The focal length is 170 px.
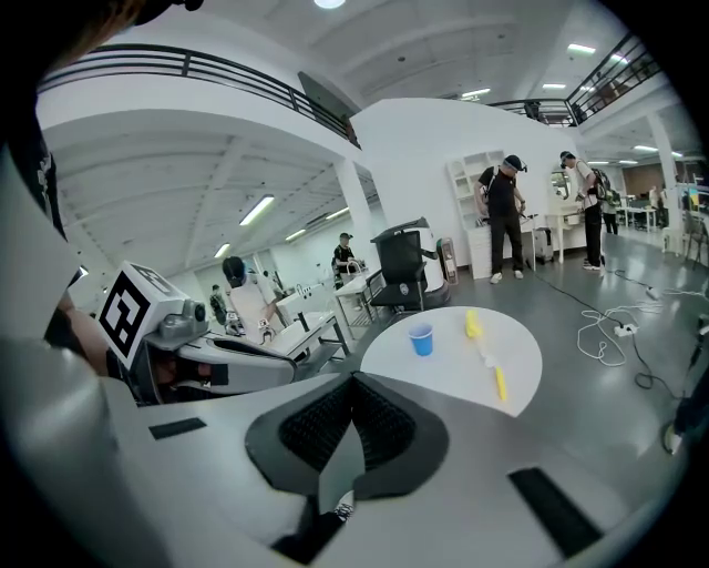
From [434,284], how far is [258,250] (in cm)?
524.0

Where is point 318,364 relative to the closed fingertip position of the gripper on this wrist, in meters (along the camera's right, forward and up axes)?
(-0.355, 1.431, -0.676)

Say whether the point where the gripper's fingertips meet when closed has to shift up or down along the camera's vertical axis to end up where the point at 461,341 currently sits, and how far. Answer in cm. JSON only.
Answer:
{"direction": "down", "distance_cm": 9.7}

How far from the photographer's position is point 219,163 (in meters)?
1.373

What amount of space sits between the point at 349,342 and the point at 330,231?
4250mm

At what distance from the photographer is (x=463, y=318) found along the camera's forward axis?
51.8cm

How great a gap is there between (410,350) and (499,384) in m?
0.267

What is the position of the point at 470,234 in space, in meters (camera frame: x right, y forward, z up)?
(1.653, 2.066, 0.797)

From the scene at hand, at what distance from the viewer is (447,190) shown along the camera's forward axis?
2.340m

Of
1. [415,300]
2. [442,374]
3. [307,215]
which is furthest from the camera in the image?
[307,215]

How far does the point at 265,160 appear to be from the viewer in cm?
181.1

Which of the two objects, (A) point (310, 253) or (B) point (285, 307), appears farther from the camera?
(A) point (310, 253)

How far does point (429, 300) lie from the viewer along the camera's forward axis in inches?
73.42

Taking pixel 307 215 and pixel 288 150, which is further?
pixel 307 215

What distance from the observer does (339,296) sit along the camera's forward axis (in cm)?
221.7

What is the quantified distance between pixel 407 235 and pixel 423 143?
2058 mm

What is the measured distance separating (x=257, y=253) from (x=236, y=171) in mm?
3508

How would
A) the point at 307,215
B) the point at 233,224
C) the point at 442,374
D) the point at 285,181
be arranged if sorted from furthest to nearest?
the point at 307,215, the point at 233,224, the point at 285,181, the point at 442,374

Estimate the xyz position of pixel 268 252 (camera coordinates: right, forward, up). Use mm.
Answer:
(-2898, 5136, 1253)

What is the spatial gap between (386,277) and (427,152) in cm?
236.5

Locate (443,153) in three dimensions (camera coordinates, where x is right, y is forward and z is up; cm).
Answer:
(145.1, 210.6, 224.4)

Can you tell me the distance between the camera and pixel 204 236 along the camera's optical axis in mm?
3025

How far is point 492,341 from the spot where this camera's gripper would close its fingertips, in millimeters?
477

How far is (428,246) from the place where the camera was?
1759 millimetres

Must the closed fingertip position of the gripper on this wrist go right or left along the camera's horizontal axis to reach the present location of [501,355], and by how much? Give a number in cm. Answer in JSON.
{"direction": "right", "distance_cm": 36.8}

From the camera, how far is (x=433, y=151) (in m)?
2.161

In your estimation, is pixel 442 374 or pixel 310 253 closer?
pixel 442 374
